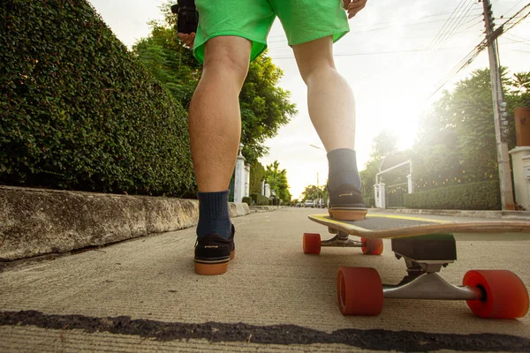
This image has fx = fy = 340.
The black sneaker at (214, 253) or the surfskate board: which one is farther away from the camera?
Answer: The black sneaker is further away.
Quick check: width of the black sneaker at (214, 253)?
Answer: Just about 8.9 cm.
Compute the depth of the skateboard truck at (427, 270) in camera coordinates.
Answer: Maybe 55.1 cm.
The skateboard truck at (427, 270) from the surfskate board at (421, 263), distance?
Answer: ~1.4 cm
